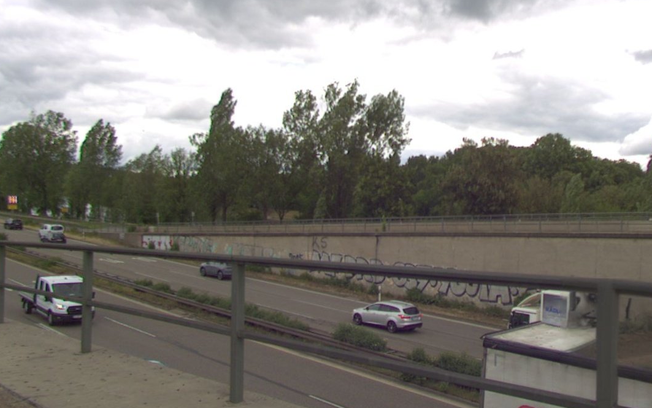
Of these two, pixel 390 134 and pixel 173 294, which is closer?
pixel 173 294

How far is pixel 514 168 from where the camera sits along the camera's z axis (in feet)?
158

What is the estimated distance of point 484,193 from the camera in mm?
48784

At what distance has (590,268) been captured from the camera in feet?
110

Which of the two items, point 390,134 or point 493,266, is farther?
point 390,134

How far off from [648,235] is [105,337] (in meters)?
32.0

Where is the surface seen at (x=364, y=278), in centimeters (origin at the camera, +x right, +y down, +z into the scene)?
(299, 550, 4690)

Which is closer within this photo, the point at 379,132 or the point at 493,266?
the point at 493,266

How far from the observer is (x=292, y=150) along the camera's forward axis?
70260 millimetres

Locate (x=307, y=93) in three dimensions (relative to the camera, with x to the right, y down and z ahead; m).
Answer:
(-2.05, -12.66, 73.22)

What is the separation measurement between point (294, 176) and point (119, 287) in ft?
119

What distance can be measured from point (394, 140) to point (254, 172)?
17319 mm

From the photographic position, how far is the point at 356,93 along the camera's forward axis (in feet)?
231

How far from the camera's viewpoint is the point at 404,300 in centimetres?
4340

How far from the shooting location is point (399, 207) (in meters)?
58.3

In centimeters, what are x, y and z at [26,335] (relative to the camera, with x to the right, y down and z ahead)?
(-1429, 615, 3125)

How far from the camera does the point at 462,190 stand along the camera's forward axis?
162 feet

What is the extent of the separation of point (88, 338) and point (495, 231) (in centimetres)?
2870

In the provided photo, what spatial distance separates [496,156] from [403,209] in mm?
11719

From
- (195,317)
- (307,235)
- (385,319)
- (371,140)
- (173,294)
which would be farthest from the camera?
(371,140)

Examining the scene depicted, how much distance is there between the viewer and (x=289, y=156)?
78.7m

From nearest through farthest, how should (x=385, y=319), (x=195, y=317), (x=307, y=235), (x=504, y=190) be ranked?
(x=385, y=319) → (x=195, y=317) → (x=504, y=190) → (x=307, y=235)

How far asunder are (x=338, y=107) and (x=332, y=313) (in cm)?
3388
